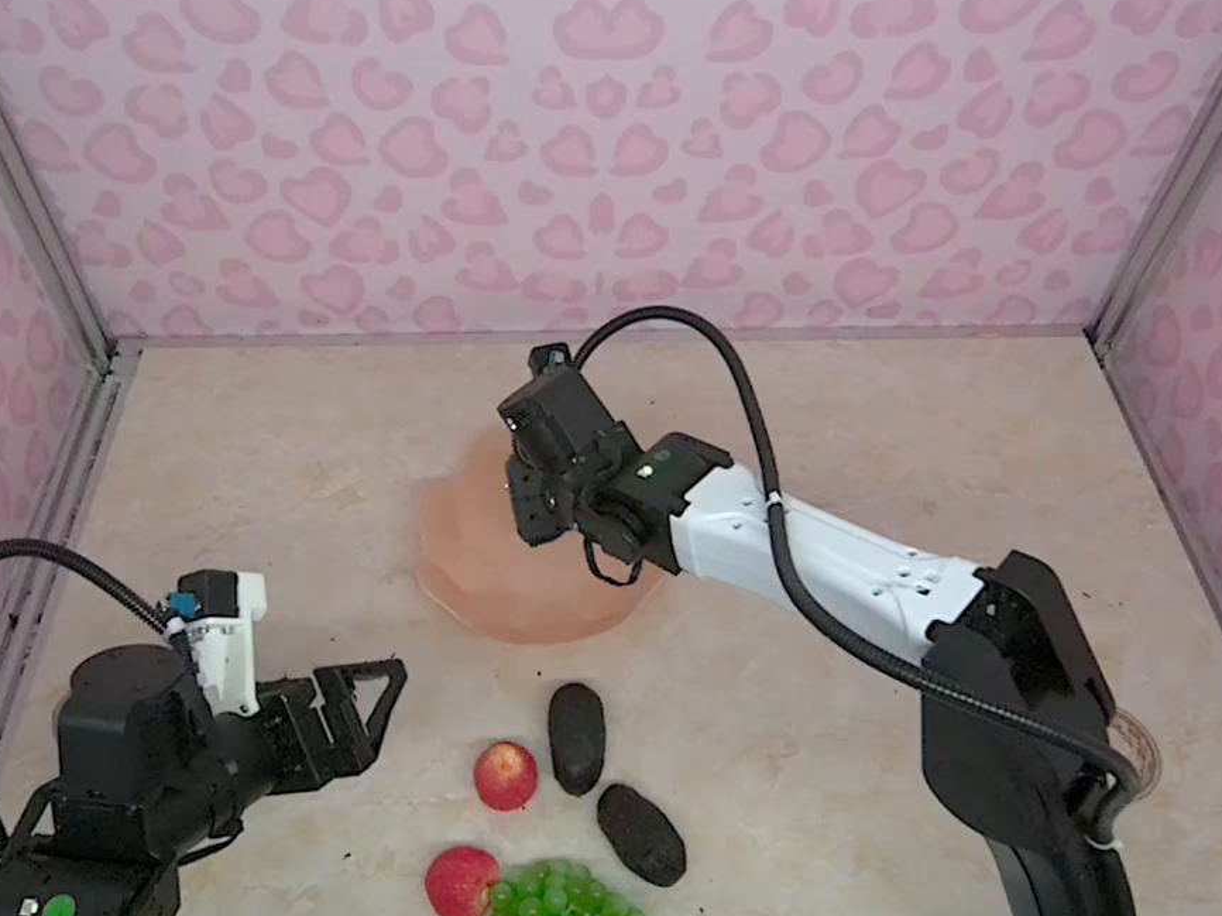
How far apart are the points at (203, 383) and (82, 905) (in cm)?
77.0
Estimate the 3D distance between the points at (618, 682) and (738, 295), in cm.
49.7
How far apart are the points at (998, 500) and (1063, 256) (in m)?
0.310
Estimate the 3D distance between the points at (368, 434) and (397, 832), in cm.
43.6
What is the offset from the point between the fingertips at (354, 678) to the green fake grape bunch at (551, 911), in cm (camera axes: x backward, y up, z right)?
-5.2, -18.7, 13.8
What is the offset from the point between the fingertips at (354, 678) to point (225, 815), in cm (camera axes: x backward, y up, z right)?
13.1, -4.8, -5.1
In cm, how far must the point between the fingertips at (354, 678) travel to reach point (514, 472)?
19.9
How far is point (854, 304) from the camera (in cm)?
124.4
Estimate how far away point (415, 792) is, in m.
0.897
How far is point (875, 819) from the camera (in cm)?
87.9
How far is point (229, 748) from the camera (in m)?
0.624
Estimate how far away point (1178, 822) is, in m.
0.873
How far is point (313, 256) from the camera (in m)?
1.176
